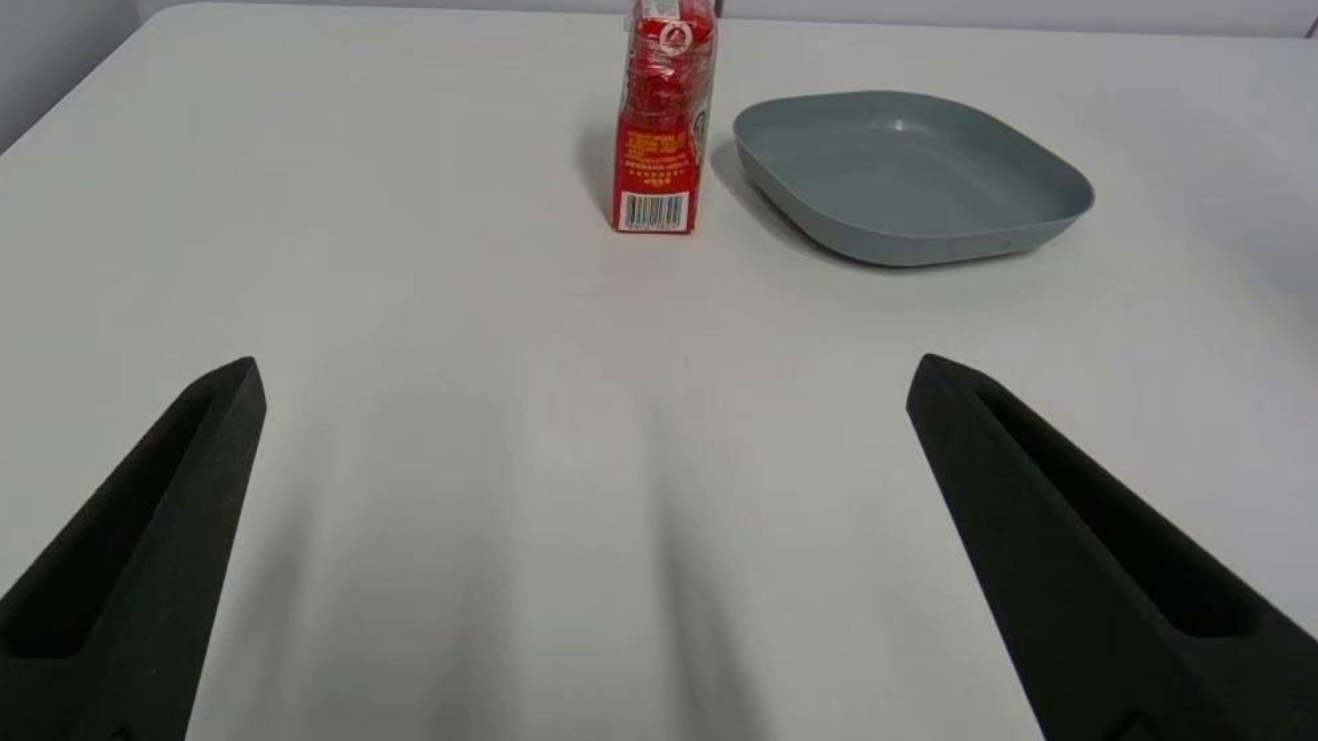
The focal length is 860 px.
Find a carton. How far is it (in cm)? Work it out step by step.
Pixel: (662, 104)
Endpoints: (621, 102), (708, 113)
Size in the image = √((708 − 621)² + (113 − 102)²) = 88 px
Physical size ≈ 3.4 cm
Distance from the camera = focal length × physical size / size in the image = 860 × 3.4 / 88 = 33.2 cm
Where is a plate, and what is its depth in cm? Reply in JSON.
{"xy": [905, 170], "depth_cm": 40.6}
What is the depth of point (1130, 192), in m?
0.40
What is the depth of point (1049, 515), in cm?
9.0
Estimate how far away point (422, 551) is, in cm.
23.2
